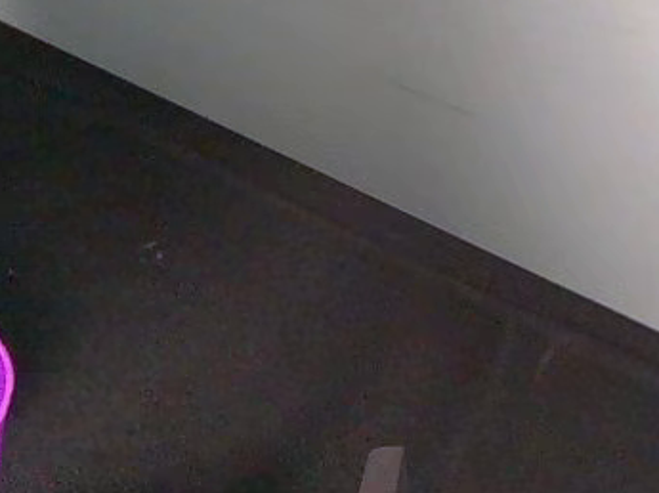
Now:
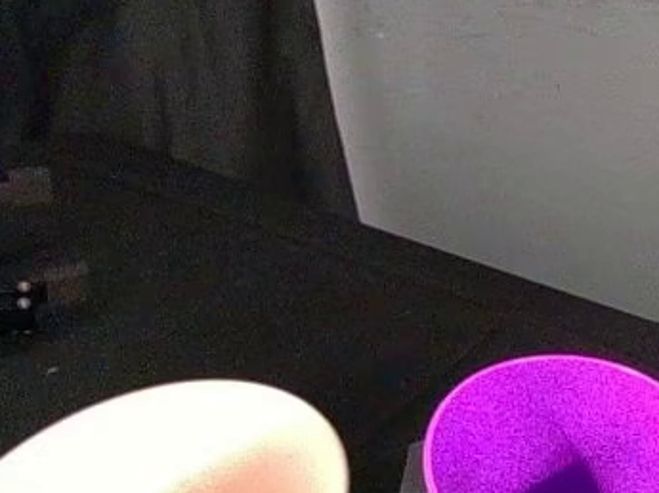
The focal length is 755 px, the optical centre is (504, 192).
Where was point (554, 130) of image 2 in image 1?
out of view
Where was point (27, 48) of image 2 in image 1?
out of view
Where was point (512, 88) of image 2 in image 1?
out of view
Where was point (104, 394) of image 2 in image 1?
out of view
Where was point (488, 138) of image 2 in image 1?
out of view
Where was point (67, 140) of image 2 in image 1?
out of view
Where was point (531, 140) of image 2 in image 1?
out of view
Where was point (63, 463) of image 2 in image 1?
out of view
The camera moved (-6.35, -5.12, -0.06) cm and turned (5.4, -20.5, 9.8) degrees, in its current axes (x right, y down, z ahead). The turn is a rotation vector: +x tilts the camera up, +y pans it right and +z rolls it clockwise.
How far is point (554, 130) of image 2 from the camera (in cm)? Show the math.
Match in image 1: out of view, so can't triangulate
Depth by eye ≈ 83.6 cm
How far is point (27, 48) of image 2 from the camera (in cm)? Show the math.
Match in image 1: out of view, so can't triangulate
Depth by eye ≈ 81.3 cm
